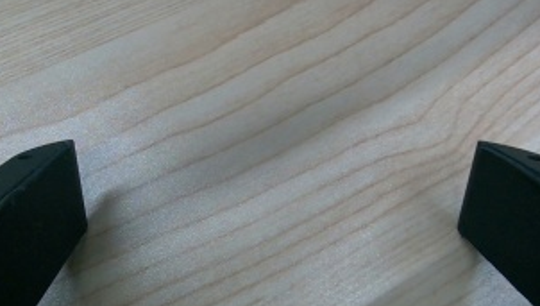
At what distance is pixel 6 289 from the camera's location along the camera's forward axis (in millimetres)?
62

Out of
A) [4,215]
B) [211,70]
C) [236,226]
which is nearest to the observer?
[4,215]

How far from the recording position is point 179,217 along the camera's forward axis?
12.6 cm

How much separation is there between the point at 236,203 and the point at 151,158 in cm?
3.4

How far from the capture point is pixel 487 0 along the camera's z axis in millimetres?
180

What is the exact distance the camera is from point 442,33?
17.0 cm

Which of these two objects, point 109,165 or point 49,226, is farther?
point 109,165

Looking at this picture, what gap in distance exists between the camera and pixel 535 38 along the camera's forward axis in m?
0.17

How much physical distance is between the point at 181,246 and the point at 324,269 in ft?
0.15

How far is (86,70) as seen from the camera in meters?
0.15

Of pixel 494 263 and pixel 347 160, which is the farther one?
pixel 347 160

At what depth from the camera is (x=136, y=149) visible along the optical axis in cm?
13.5

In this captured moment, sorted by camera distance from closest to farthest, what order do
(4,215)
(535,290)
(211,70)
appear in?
(4,215), (535,290), (211,70)

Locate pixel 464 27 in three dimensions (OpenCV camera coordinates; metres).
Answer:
(0.083, -0.054, 0.172)

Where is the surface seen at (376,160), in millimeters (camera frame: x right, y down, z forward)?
(38, 3, 142)

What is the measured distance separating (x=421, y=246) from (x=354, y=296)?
0.092ft

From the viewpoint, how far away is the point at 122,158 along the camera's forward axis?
0.436ft

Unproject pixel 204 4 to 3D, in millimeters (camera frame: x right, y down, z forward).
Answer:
(-28, -64, 166)

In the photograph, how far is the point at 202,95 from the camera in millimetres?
146

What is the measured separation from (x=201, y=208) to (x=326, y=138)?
0.05 metres

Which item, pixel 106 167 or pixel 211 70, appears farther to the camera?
pixel 211 70

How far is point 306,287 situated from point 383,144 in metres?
0.06
